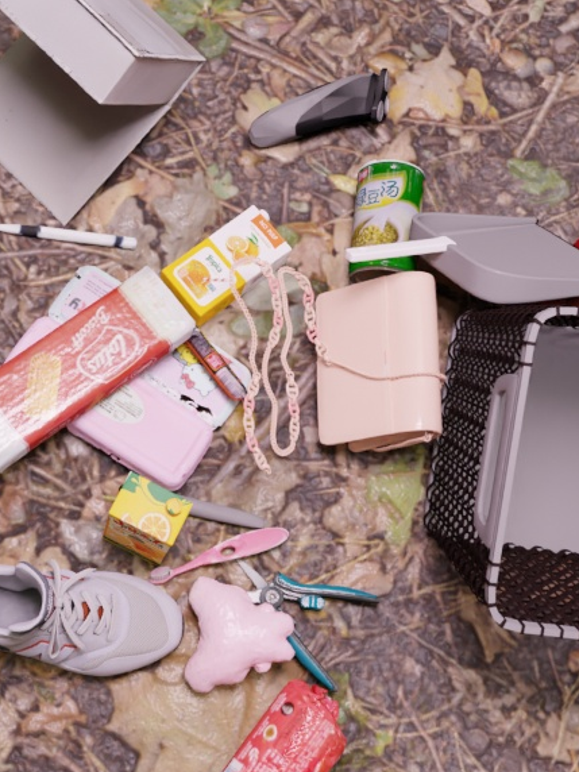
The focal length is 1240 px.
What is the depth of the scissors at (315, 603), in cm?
110.7
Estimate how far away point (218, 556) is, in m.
1.109
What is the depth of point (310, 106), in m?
1.234
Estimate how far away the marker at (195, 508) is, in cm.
113.4
